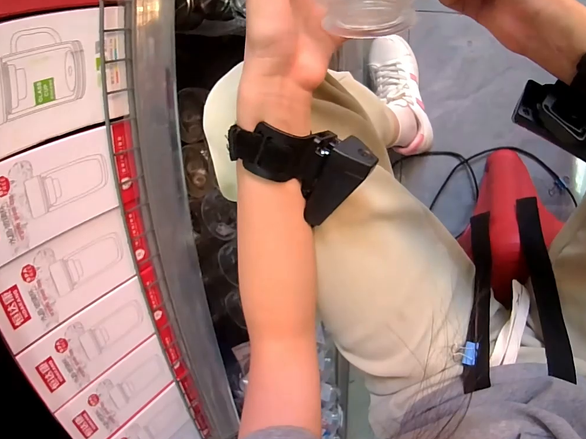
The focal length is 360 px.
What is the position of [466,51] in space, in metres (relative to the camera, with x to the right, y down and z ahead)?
(0.342, -0.352, 0.617)

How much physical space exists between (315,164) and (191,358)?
1.123 feet

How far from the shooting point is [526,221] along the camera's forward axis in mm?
395

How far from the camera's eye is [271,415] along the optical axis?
0.806 feet

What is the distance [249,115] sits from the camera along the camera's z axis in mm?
225

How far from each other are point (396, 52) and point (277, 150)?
0.545m

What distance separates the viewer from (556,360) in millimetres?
271

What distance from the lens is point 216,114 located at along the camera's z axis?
0.308m

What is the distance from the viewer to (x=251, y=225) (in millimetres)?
267

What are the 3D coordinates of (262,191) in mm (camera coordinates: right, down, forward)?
(-22, -19, 250)

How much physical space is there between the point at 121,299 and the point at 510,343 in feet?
1.389

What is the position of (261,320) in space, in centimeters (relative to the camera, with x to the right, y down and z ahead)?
(-2.7, 8.4, 29.4)

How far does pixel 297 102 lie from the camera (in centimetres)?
23.1

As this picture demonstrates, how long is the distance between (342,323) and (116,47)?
1.170ft

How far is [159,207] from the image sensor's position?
367 millimetres

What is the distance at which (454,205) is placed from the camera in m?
0.733

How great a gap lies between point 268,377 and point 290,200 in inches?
5.70
